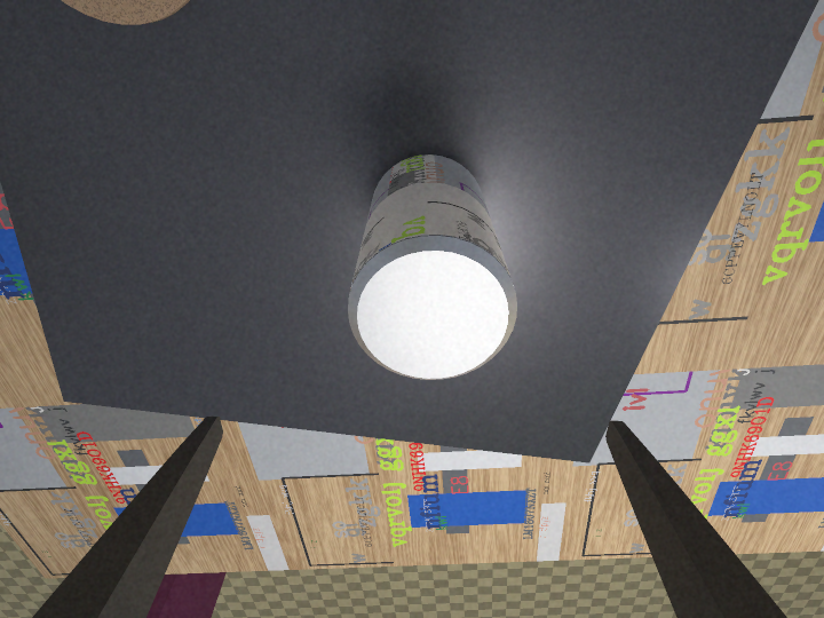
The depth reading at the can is 18 centimeters.
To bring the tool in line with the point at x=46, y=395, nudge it left.
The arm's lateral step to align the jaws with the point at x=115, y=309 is 20 centimeters to the left.
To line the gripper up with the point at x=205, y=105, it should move 11 centimeters to the left and 5 centimeters up.
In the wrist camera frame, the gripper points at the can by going up.
